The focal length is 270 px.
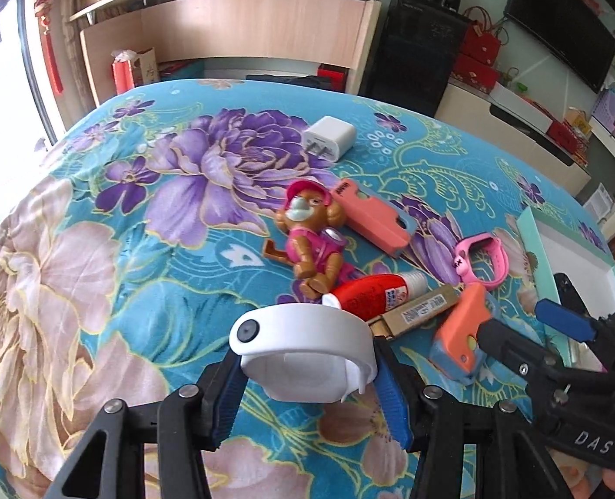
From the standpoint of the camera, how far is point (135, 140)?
241mm

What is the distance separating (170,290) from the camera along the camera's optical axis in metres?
0.15

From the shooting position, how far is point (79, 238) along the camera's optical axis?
6.36 inches

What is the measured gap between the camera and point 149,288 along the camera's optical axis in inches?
5.88

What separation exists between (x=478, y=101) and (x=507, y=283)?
125.4 centimetres

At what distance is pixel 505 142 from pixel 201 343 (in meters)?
1.61

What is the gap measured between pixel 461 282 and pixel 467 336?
2.46 inches

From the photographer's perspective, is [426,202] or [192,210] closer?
[192,210]

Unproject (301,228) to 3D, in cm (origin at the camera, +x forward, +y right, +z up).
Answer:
(16.4, -0.4, 1.3)

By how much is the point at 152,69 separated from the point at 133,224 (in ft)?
4.28

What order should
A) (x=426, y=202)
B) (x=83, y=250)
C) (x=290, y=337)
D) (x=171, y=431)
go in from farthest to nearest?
(x=426, y=202), (x=83, y=250), (x=290, y=337), (x=171, y=431)

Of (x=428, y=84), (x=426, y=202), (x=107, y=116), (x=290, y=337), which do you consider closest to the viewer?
(x=290, y=337)

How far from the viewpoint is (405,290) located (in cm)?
15.7

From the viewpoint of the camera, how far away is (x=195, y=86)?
1.094 feet

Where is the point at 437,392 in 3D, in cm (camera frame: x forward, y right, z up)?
(6.9, 4.2, -4.5)

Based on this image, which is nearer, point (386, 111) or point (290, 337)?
point (290, 337)

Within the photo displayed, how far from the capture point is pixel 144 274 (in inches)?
6.08

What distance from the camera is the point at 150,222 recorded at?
18.1 cm

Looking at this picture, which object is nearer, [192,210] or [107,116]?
[192,210]

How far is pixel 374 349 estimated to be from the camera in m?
0.10

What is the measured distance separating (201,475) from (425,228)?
0.753 feet

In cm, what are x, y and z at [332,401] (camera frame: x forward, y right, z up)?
(11.5, 1.2, -7.4)

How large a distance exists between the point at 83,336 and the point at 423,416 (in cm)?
19.2
